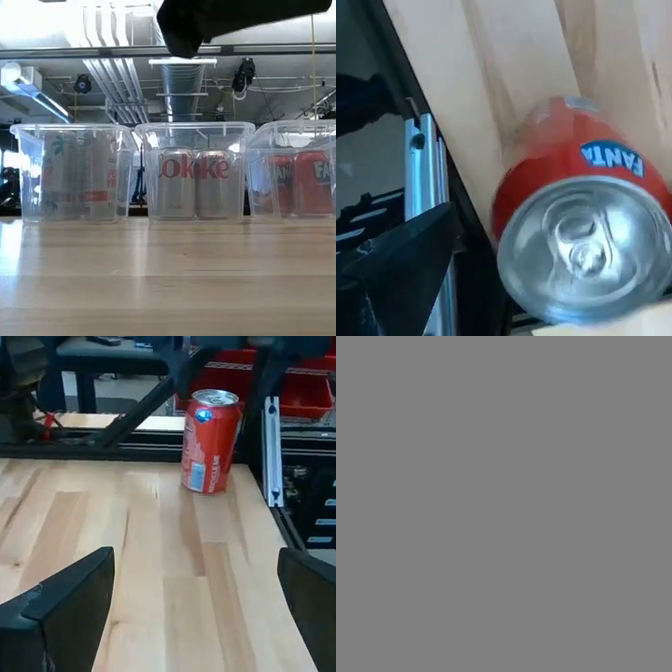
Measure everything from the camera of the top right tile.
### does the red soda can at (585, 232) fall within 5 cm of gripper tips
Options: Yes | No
Yes

